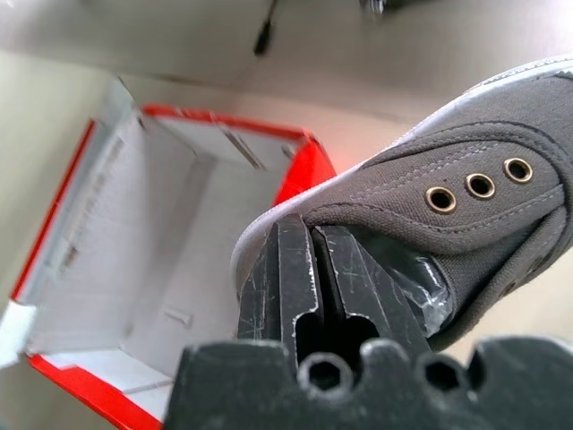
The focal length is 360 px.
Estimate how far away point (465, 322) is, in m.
0.100
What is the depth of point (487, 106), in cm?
10.6
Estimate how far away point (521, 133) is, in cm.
9.9
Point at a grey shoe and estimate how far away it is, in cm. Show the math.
Location: (472, 188)
Endpoints: (390, 147), (488, 308)
Span in the image = √((488 - 390)² + (308 - 147)²) = 188 px
True span ≈ 5.4 cm
Distance from the camera = focal length · true span / span in the image = 360 · 5.4 / 188 = 10.3 cm
